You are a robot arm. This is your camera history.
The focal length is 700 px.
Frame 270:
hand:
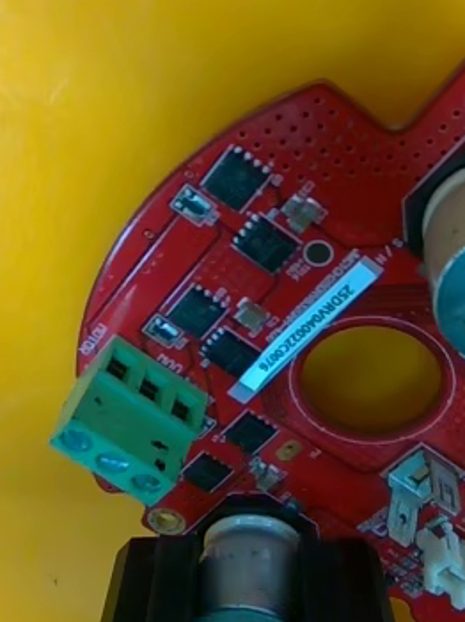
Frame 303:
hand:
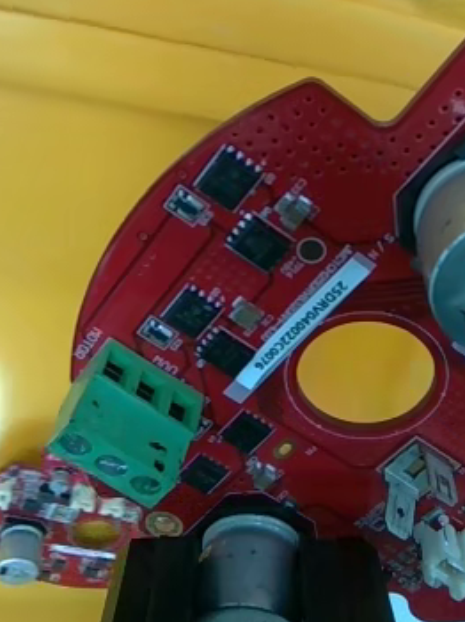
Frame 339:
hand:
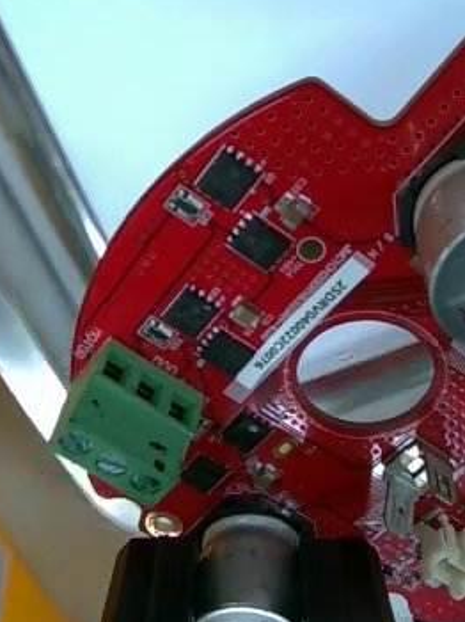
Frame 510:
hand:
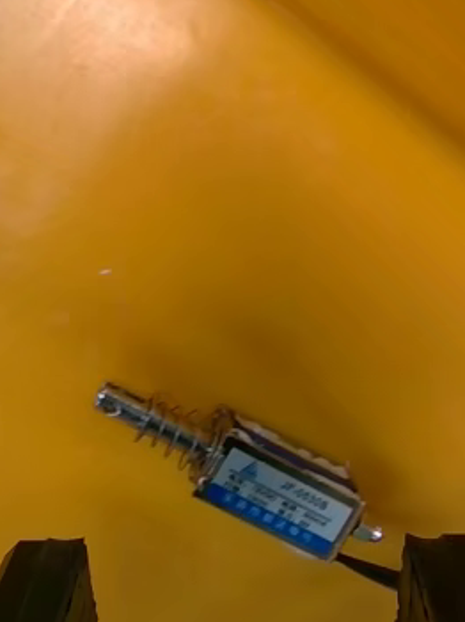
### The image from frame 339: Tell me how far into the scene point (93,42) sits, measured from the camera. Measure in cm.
14.5 cm

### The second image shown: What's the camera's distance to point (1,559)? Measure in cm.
26.9 cm

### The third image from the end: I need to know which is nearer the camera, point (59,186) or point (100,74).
Point (100,74)

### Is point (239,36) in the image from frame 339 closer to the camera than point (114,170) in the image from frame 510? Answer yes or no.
No

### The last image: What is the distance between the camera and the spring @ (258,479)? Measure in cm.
13.2 cm

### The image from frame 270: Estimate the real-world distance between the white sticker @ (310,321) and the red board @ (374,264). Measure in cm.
1.1 cm

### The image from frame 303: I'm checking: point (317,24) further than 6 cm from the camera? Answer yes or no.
Yes

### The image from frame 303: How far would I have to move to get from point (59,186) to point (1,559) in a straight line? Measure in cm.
14.2 cm

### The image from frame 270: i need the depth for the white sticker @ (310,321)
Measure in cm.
8.8 cm

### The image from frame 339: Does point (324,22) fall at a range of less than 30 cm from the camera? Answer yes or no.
Yes

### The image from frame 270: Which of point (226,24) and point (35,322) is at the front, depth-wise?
Point (226,24)

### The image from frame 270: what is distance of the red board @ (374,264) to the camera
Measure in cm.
8.3 cm

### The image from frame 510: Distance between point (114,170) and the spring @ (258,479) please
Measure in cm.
6.3 cm

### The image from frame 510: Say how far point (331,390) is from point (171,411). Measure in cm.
3.2 cm

